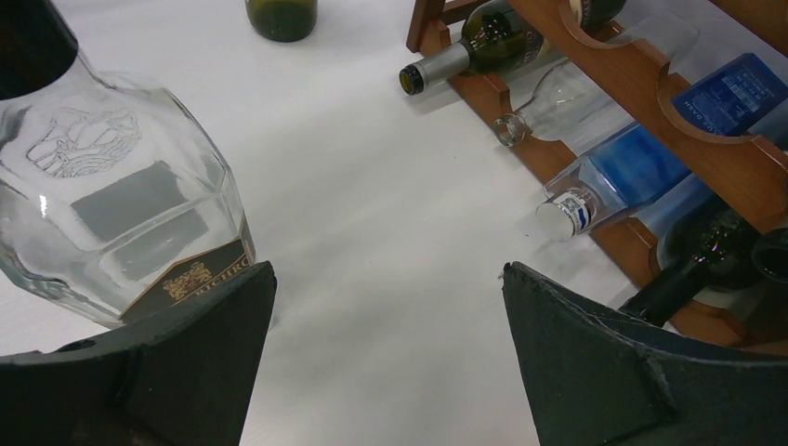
Verify: TCP axis passes within 0.05 meters of the green bottle at <271, 23>.
No
Is the labelled bottle at <630, 169> less than 0.5 meters away from the gripper tips or not?
Yes
Along the gripper's axis, how far is the green bottle at <271, 23> ahead of the jaws, in m?
Approximately 0.331 meters.
